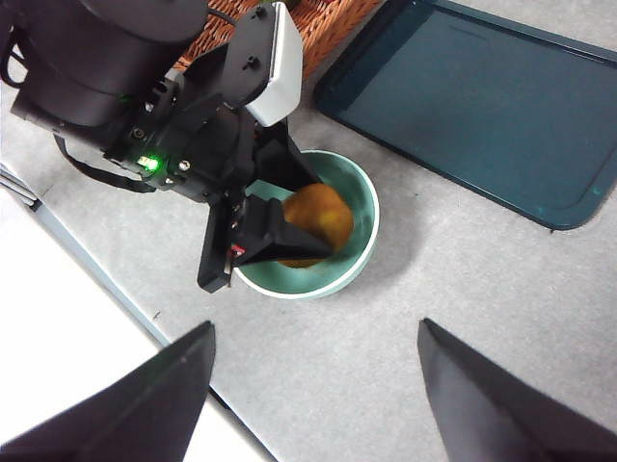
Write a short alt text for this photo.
A black robot gripper grasps a round orange-brown object in a light green bowl, near a dark tray and a wicker basket on a grey surface.
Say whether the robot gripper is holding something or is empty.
The gripper is closed around a round orange-brown object.
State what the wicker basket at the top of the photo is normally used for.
Holding or carrying things
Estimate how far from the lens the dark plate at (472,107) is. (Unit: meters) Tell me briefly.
0.378 m, roughly.
